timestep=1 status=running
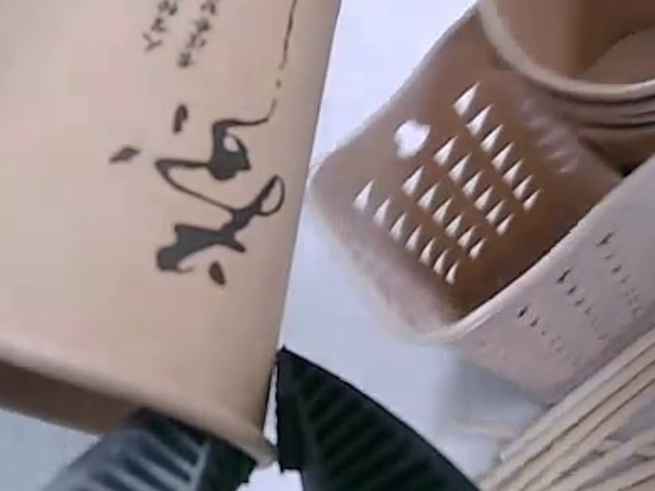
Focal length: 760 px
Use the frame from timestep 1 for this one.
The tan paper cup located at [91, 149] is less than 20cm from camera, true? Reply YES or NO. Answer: YES
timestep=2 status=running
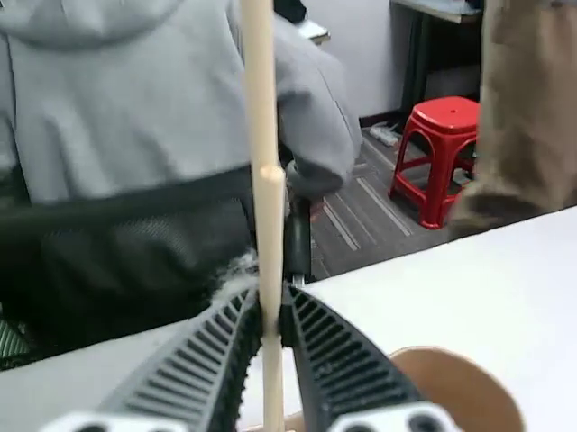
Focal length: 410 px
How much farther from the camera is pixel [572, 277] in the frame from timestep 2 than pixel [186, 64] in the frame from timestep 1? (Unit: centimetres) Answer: 36.3cm
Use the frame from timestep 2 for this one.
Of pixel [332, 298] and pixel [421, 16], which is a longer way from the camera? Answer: pixel [421, 16]
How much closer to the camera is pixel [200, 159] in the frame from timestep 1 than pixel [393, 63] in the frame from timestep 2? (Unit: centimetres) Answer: 246.3cm
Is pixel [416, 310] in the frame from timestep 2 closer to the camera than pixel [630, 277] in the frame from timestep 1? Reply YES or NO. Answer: NO
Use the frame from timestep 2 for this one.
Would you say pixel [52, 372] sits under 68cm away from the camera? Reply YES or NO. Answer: YES
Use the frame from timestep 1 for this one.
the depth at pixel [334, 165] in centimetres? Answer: 24.9cm
